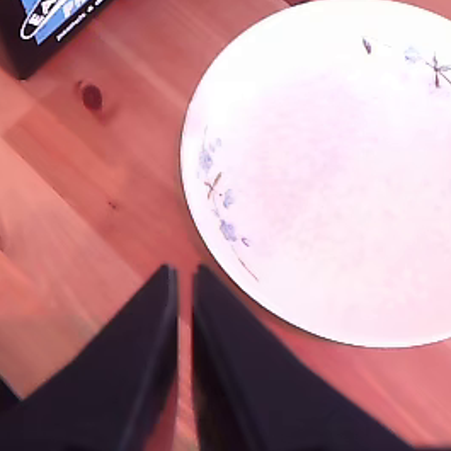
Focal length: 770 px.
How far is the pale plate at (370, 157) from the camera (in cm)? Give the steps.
Physical size ≈ 19.3 cm
Edge pixels: (293, 324), (445, 21)
Size in pixels = √((445 - 293)² + (324 - 21)²) = 339 px
Depth = focal length · physical size / size in pixels = 770 · 19.3 / 339 = 43.8 cm
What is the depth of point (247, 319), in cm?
10.8
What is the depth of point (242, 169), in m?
0.43
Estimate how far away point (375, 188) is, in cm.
42.6
